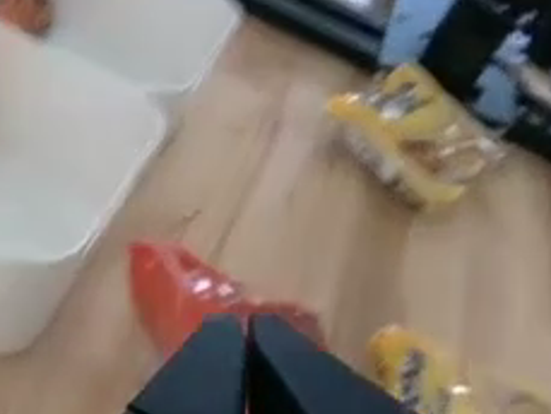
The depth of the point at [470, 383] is 47.1 cm.
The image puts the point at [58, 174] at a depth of 43.6 cm.
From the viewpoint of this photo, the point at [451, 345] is 49.5 cm away.
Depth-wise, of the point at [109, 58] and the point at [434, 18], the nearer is the point at [109, 58].
